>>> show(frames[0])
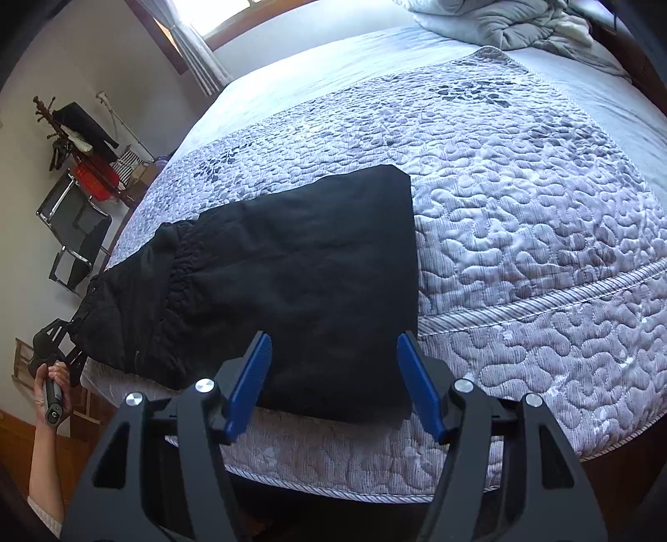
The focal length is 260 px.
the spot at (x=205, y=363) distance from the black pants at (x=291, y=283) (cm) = 11.8
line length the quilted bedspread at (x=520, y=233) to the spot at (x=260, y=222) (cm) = 26.1
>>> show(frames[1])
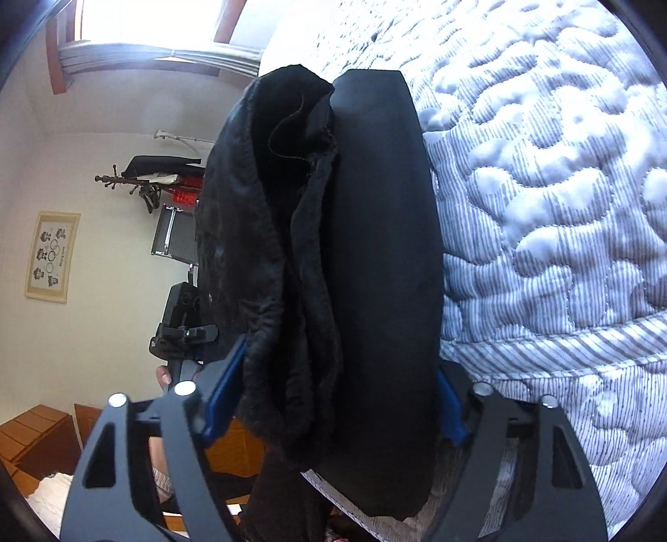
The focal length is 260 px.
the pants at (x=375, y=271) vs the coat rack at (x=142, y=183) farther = coat rack
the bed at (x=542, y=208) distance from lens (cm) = 6.5
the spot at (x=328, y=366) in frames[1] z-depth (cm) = 10.0
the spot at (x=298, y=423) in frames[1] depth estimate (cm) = 9.5
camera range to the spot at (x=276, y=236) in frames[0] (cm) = 23.4
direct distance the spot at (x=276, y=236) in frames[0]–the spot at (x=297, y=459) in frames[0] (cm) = 20.9
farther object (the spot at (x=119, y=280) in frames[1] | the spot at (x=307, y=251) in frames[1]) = spot at (x=119, y=280) in frames[1]
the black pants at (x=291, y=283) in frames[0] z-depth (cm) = 20.5
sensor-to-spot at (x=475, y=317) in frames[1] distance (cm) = 9.5
